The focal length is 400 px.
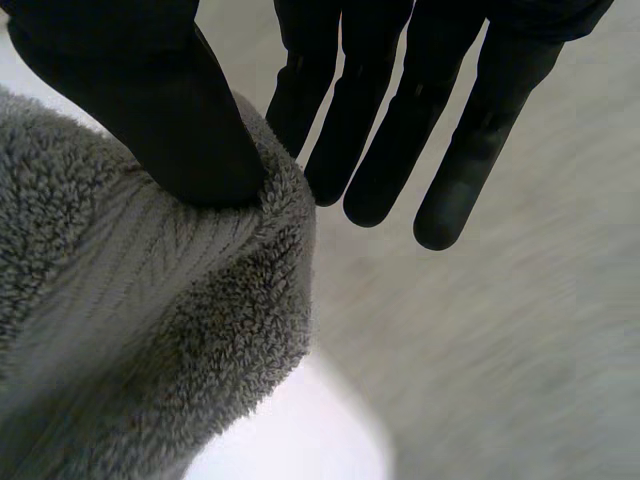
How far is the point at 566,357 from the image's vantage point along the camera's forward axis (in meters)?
0.563

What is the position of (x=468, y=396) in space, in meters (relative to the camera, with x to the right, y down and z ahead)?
(0.234, 0.246, 0.604)

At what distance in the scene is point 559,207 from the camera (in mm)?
533

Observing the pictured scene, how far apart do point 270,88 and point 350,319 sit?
376 millimetres

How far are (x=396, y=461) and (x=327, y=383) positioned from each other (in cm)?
18.0

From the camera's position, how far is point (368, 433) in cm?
62.5

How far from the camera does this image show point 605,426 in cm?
56.7

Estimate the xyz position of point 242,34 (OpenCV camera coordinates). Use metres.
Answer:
(-0.111, -0.303, 0.586)

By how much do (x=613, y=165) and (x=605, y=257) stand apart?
4.86 inches

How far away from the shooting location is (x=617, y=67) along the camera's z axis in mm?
493

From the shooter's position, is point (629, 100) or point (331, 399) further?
point (331, 399)

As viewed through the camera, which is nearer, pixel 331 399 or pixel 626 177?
pixel 626 177

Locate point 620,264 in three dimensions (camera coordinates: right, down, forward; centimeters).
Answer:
(41.2, 3.8, 52.9)

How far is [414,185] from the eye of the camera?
0.570 meters

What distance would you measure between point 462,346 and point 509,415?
5.09 inches

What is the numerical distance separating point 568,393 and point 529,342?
0.311 ft

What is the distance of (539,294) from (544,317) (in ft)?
0.115

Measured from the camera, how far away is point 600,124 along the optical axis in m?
0.507

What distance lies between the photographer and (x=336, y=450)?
0.527m

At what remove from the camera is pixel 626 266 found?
528mm
